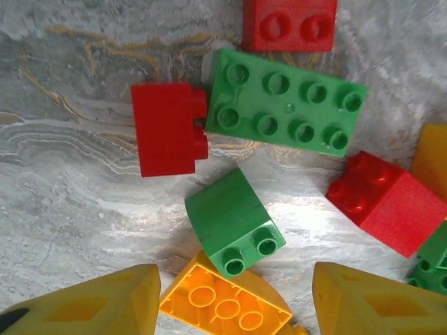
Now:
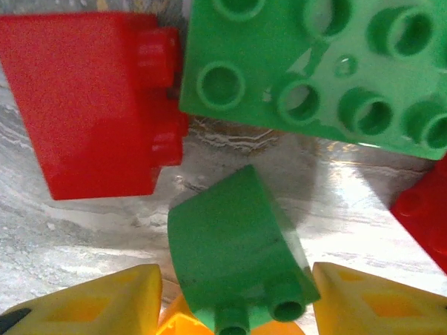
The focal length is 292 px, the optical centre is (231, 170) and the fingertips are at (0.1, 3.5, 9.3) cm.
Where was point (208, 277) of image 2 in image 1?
[218, 233]
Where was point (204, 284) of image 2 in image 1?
[215, 238]
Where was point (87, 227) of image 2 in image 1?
[126, 215]
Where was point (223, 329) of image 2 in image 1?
[229, 263]
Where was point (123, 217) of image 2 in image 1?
[153, 207]
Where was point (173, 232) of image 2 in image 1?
[192, 210]
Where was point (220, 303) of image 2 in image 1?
[226, 248]
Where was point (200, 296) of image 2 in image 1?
[213, 245]
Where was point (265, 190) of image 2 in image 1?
[248, 182]
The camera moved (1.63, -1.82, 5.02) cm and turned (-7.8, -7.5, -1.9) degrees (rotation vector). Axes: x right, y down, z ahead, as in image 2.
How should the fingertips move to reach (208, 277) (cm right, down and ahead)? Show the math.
Same point in image 1: (218, 233)
Lens distortion: small
With the camera's turn undone = (218, 233) rotated by (7.8, 7.5, 1.9) degrees = (255, 193)
Parallax in y = 193 - 277 = -84 px
Pixels from centre = 193 - 170 = 23 px
Depth = (focal length · move down - pixels from centre · move ahead) / parallax = (292 · (-1.82) - 23 · 5.02) / (-84) = (-531.44 - 115.46) / (-84) = -646.9 / (-84) = 7.7 cm
Right of the camera = (x - centre x) · depth / focal length = (208 - 231) · 7.7 / 292 = -0.6 cm
Down from the camera = (y - centre y) · depth / focal length = (277 - 170) · 7.7 / 292 = 2.8 cm
Offset = (right, down, depth) - fingertips = (-0.6, 2.8, 7.7) - (0.1, 3.5, 9.3) = (-0.7, -0.7, -1.6) cm
Between the fingers? maybe
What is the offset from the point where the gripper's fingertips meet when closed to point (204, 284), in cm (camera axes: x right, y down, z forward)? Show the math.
Same point in image 1: (215, 238)
Lens distortion: small
With the camera's turn undone = (215, 238) rotated by (7.8, 7.5, 1.9) degrees = (252, 197)
Parallax in y = 197 - 284 = -87 px
Pixels from centre = 197 - 170 = 27 px
Depth = (focal length · move down - pixels from centre · move ahead) / parallax = (292 · (-1.82) - 27 · 5.02) / (-87) = (-531.44 - 135.54) / (-87) = -666.98 / (-87) = 7.7 cm
Right of the camera = (x - centre x) · depth / focal length = (204 - 231) · 7.7 / 292 = -0.7 cm
Down from the camera = (y - centre y) · depth / focal length = (284 - 170) · 7.7 / 292 = 3.0 cm
Offset = (right, down, depth) - fingertips = (-0.7, 3.0, 7.7) - (0.1, 3.5, 9.3) = (-0.8, -0.5, -1.6) cm
Between the fingers? maybe
